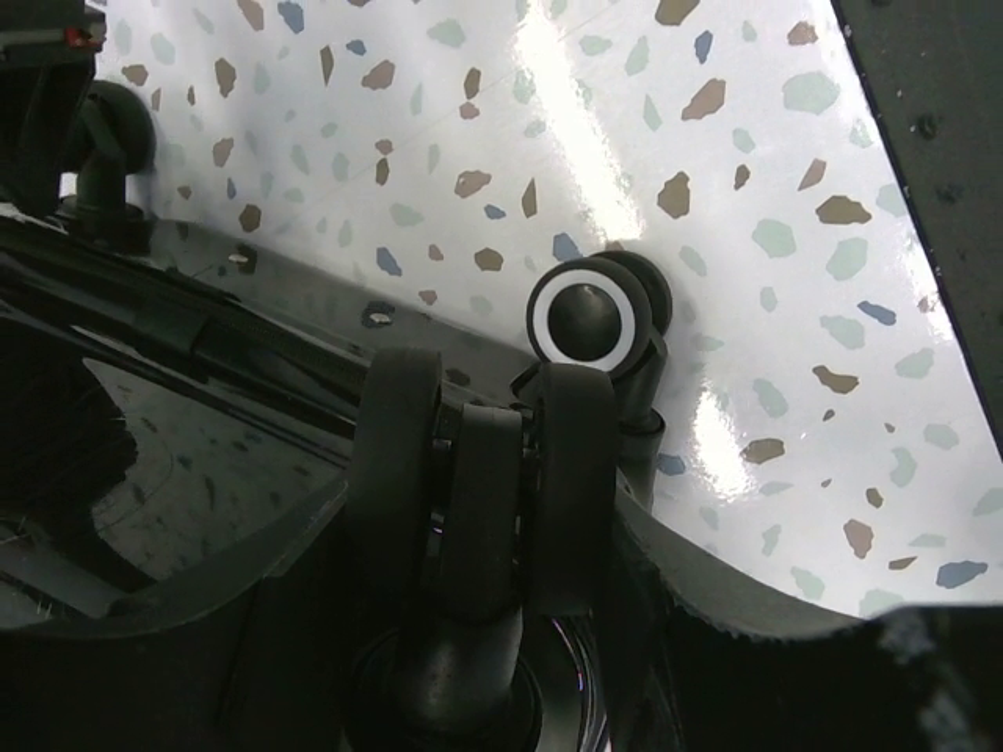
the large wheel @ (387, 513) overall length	0.048 m
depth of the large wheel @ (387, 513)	0.110 m
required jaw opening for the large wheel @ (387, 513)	0.015 m
